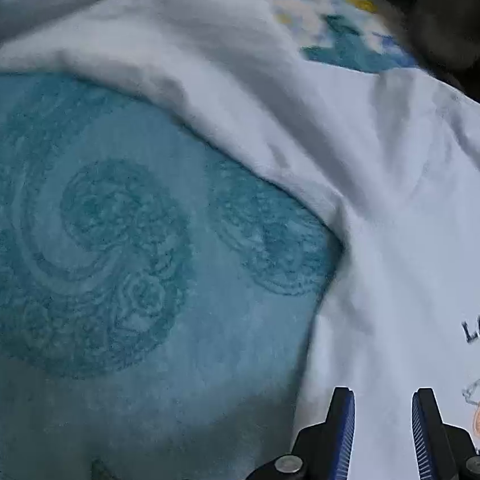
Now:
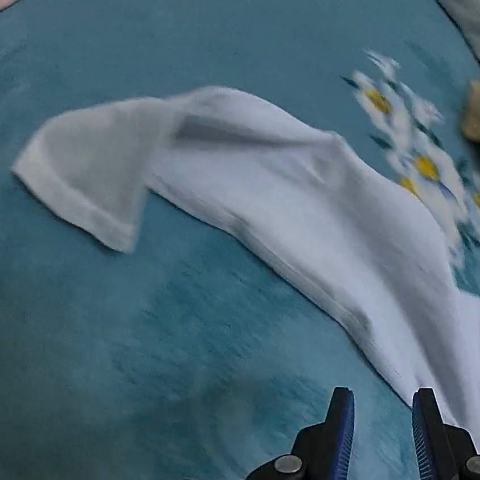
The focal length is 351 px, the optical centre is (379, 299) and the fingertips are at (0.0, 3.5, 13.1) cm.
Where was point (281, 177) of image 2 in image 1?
[106, 18]
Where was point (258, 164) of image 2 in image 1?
[85, 19]
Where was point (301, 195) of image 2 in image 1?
[123, 23]
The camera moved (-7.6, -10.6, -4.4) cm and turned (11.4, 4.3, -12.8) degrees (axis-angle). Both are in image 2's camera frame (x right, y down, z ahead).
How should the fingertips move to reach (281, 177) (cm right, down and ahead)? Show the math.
In image 1: (106, 18)
Lens distortion: too large to triangulate
Depth ~ 16.5 cm
Right of the camera ~ -5.0 cm
Down from the camera ~ -6.2 cm
Offset = (right, down, depth) - fingertips = (-5.0, -6.2, 16.5) - (0.0, 3.5, 13.1) = (-5.0, -9.7, 3.4) cm
Would closing now pinch that exact spot? no
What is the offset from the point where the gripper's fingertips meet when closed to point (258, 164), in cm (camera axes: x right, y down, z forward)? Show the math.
In image 1: (85, 19)
Lens distortion: too large to triangulate
Depth ~ 15.7 cm
Right of the camera ~ -6.0 cm
Down from the camera ~ -6.7 cm
Offset = (right, down, depth) - fingertips = (-6.0, -6.7, 15.7) - (0.0, 3.5, 13.1) = (-6.0, -10.2, 2.6) cm
Would closing now pinch that exact spot? no
